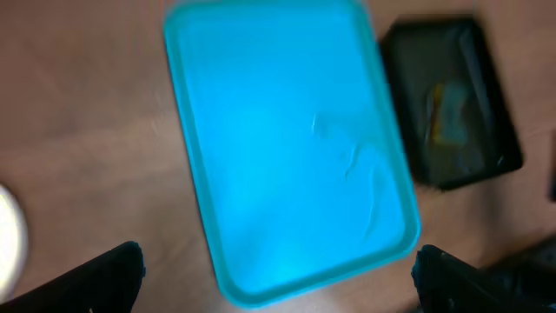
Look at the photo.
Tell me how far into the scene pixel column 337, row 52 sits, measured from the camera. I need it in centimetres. 44 cm
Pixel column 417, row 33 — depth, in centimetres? 46 cm
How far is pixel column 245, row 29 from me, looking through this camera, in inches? 16 in
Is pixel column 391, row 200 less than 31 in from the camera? Yes
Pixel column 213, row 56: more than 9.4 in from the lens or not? Yes
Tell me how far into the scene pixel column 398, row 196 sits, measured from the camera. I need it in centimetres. 43 cm
